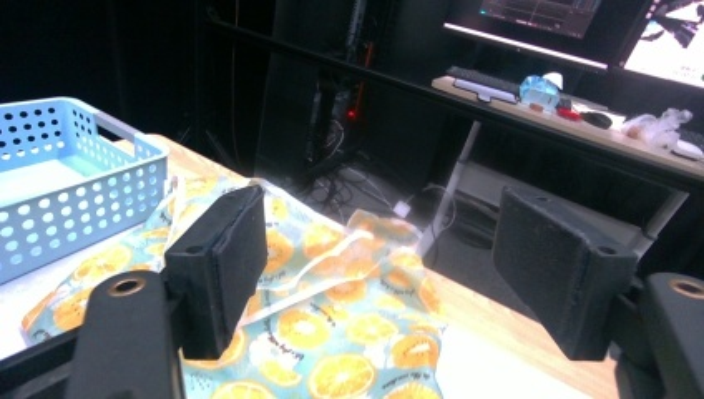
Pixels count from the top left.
The point at (693, 158) is less than 39 cm from camera, true? True or false? Answer: false
Report the depth value at the point at (673, 37). Answer: 111.9 cm
Say the depth of the bag at (332, 306). Answer: 35.9 cm
How far is the point at (346, 313) to the bag at (332, 306)? Answer: 1.6 cm
Determine whether the point at (223, 331) or the point at (253, 45) is closer to the camera. Answer: the point at (223, 331)
Work out how far the point at (346, 313) is from the camera's viewpoint. Answer: 35.2 cm
I need to know which is nearer the camera, the point at (208, 140) or the point at (125, 108). Answer: the point at (125, 108)
need distance the point at (673, 37) to the point at (223, 331) Answer: 156.0 cm
